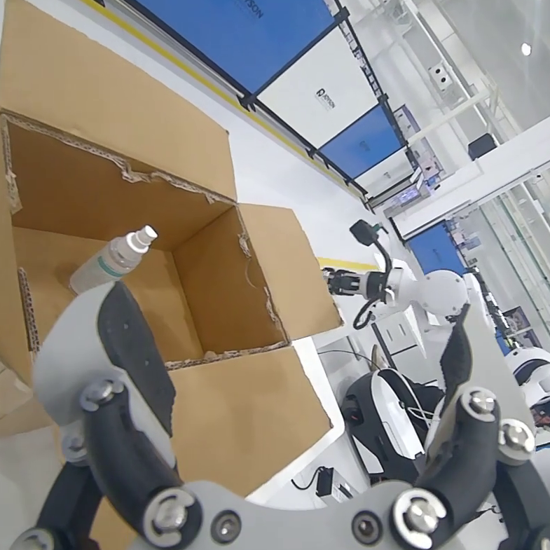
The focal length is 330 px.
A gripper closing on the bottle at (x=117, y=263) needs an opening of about 3.9 centimetres.
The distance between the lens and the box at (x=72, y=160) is 31.9 centimetres.
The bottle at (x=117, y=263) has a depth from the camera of 36.6 centimetres.
